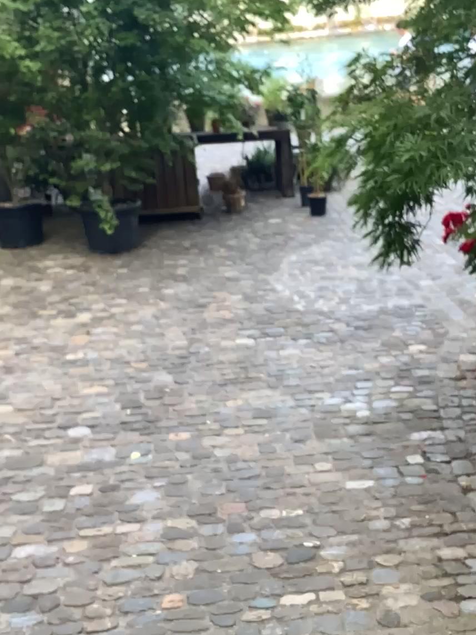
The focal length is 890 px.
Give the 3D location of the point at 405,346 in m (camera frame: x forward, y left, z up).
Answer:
(4.85, -0.92, -0.16)

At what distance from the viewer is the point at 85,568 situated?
2953 millimetres

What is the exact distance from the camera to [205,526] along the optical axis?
3.17 m

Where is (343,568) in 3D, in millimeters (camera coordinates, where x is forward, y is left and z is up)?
(2855, -337, -797)

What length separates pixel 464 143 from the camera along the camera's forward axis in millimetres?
2432

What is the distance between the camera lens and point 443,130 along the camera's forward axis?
97.0 inches

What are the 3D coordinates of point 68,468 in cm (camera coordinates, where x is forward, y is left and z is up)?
(369, 68, -61)

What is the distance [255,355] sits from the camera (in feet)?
16.1

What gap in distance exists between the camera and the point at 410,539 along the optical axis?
3.00m

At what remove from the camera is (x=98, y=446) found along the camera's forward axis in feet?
12.7

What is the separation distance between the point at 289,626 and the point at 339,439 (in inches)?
52.1

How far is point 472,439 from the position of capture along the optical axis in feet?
12.2

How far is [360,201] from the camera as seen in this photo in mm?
2611
